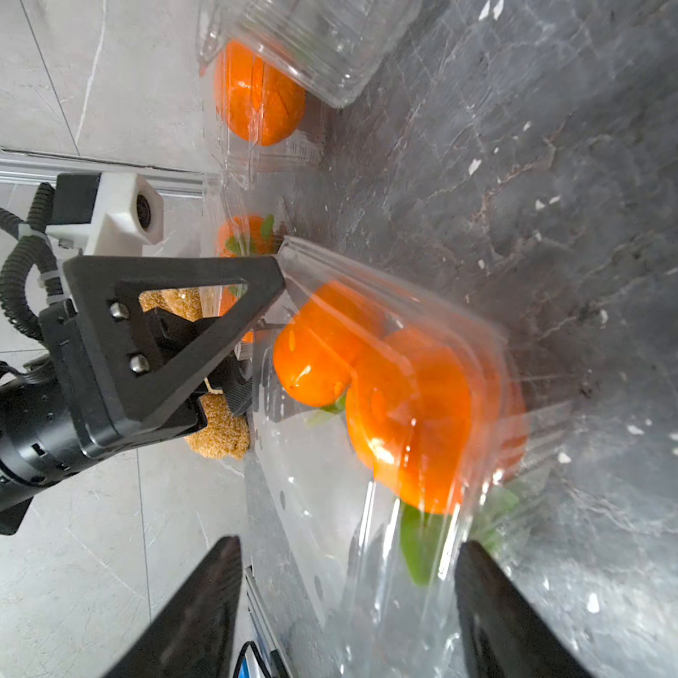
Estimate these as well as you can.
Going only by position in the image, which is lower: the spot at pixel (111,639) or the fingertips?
the spot at pixel (111,639)
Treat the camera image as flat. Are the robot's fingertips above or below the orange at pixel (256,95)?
below
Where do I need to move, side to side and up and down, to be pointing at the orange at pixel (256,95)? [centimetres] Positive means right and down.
[-6.3, -11.0]
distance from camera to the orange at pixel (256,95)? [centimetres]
24.1
